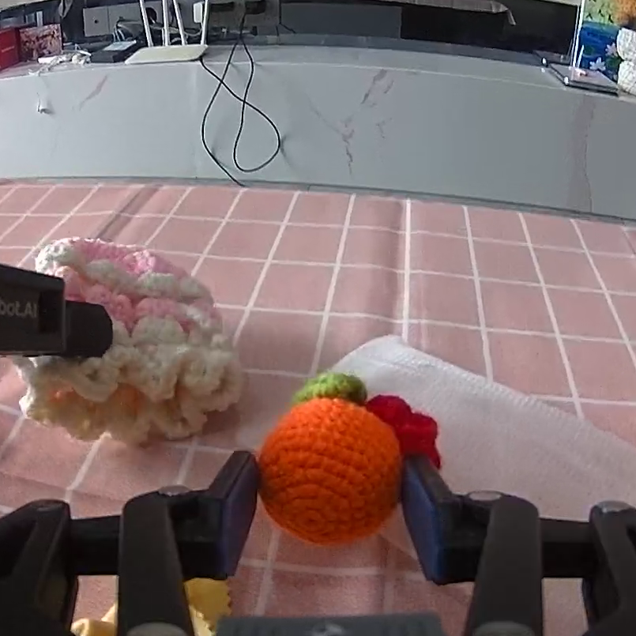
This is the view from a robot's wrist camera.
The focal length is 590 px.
### Using the white folded cloth at x=500, y=419 as the anchor, say whether the orange crochet ball is right or left of it in the image.
a) left
b) right
a)

### Would you say the orange crochet ball is wider than 1.2 cm?
a) Yes
b) No
a)

### If the orange crochet ball were pushed to the white folded cloth at x=500, y=419, would it move closer to the viewer or farther from the viewer?
a) closer
b) farther
b)

